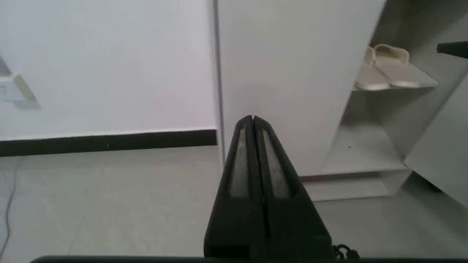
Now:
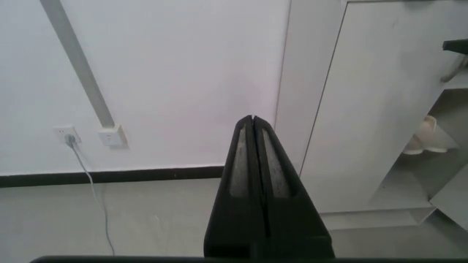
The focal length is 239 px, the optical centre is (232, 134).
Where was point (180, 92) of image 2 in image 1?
[82, 24]
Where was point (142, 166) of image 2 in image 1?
[64, 133]
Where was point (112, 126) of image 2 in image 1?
[8, 74]
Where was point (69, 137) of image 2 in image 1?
out of view
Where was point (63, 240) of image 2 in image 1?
out of view
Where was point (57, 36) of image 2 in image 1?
out of view
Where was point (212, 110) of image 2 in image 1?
[130, 51]
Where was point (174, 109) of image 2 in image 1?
[81, 50]
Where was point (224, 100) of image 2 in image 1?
[142, 36]
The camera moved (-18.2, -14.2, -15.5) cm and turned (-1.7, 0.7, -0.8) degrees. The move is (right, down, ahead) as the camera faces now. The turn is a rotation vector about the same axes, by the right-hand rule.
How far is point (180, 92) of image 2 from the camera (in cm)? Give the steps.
Same point in image 1: (82, 24)
Lens distortion: small
Corrected for the turn = (82, 24) rotated by (1.7, -0.7, 0.8) degrees = (77, 12)
Shift in x = 77 - 180 = -103 px
Pixels from centre = 77 - 232 = -155 px
Depth = (focal length · move right - pixels from centre · move ahead) / shift = (239 · (-18.2) - (-155) · (-15.5)) / (-103) = (-4349.8 - 2402.5) / (-103) = -6752.3 / (-103) = 65.6 cm
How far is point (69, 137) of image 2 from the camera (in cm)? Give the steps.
Same point in image 1: out of view, so can't triangulate
Depth by eye ≈ 72.6 cm
